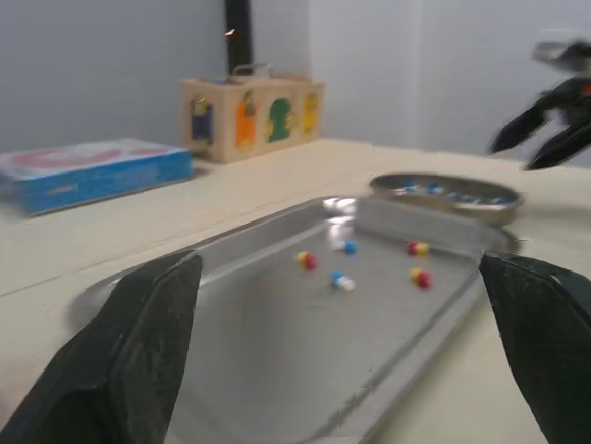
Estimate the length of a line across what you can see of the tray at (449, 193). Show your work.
Actual size ~ 16.9 cm
Edge pixels: (377, 176), (517, 209)
Size in pixels = sqrt((517 - 377)**2 + (209 - 176)**2) = 144 px
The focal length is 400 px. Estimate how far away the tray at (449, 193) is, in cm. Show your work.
Depth = focal length * actual size / size in pixels = 400 * 16.9 / 144 = 46.9 cm
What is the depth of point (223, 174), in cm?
61.4
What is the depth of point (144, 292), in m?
0.07
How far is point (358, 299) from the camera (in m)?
0.29
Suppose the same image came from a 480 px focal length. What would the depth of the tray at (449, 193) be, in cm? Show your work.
Depth = focal length * actual size / size in pixels = 480 * 16.9 / 144 = 56.3 cm
